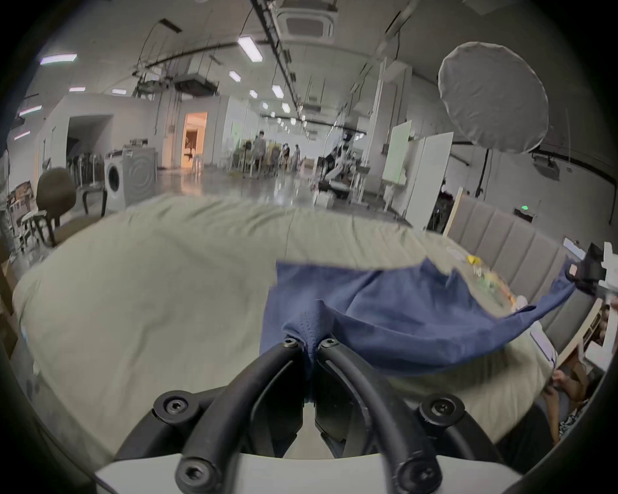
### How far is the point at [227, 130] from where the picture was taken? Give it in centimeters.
565 centimeters from the camera.

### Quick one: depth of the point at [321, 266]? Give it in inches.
I'd say 19 inches.

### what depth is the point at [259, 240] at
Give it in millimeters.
Around 566 millimeters.

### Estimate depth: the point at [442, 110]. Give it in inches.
That's 184 inches.

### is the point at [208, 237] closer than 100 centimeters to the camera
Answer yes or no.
Yes

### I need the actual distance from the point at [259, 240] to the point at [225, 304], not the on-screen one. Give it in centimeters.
Approximately 28 centimeters.

